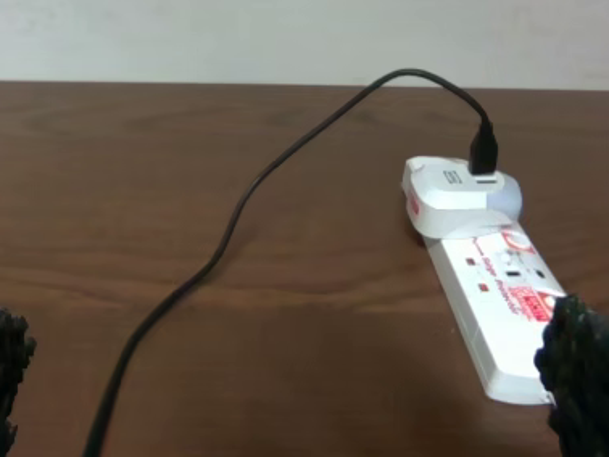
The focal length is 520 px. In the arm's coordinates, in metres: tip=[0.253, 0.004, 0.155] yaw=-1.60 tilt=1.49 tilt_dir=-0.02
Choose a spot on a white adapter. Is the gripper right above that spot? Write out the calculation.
White adapter: at (463, 206)
Spot straight below the gripper: below the picture
Gap right in the picture ≈ 0.118 m
Gap up in the picture ≈ 0.210 m
Picture right, in the arm's axes = (cos(yaw), sin(yaw)) = (cos(-1.60), sin(-1.60)) = (-0.029, -1.000)
Picture up, in the arm's axes = (-sin(yaw), cos(yaw)) = (1.000, -0.029)
Move = gap right × picture right + gap up × picture up = 0.118 × (-0.029, -1.000) + 0.210 × (1.000, -0.029) = (0.207, -0.124) m
Target = tip + move = (0.253, 0.004) + (0.207, -0.124) = (0.460, -0.120) m
Length of the move = √(0.207² + (-0.124)²) = 0.241 m
Lined up (within 0.02 m)? 0.241 ≥ 0.02, so no
